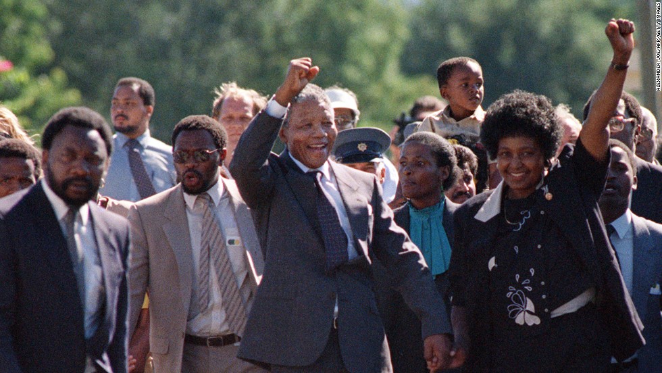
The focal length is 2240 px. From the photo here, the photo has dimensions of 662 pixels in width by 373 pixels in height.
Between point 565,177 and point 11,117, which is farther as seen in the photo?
point 11,117

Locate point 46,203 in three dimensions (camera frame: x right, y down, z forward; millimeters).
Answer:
(-1354, 79, 10672)

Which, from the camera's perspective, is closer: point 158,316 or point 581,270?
point 581,270

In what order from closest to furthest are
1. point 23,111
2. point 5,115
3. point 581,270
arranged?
point 581,270
point 5,115
point 23,111

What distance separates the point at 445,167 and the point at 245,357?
3752 millimetres

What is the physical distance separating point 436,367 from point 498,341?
43 centimetres

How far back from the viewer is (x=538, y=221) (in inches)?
471

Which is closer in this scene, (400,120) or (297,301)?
(297,301)

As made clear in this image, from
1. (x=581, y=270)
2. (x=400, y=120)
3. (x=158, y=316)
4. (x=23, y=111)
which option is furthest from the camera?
(x=23, y=111)

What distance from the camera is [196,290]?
14.1 meters

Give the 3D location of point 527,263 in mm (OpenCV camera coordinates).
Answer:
(1035, 408, 11828)

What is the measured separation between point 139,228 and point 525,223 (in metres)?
3.25

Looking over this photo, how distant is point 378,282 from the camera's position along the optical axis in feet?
49.4

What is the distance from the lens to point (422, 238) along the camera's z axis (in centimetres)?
1530

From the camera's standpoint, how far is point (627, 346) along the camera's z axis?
11664mm

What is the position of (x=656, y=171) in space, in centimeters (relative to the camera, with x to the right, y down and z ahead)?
(234, -10, 1611)

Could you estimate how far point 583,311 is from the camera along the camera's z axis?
11.7m

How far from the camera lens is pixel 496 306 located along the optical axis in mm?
12039

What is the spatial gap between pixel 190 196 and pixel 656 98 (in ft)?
36.6

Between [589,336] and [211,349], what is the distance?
3.22 m

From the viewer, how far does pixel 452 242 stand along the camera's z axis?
15.2 metres

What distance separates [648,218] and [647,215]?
0.09 ft

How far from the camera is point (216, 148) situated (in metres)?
14.9
